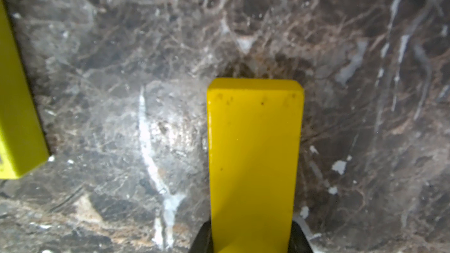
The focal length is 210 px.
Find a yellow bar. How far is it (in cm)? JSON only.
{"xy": [254, 108], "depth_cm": 6.5}
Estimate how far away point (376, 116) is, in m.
0.079
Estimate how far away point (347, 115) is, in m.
0.080
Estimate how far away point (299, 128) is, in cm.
6.7
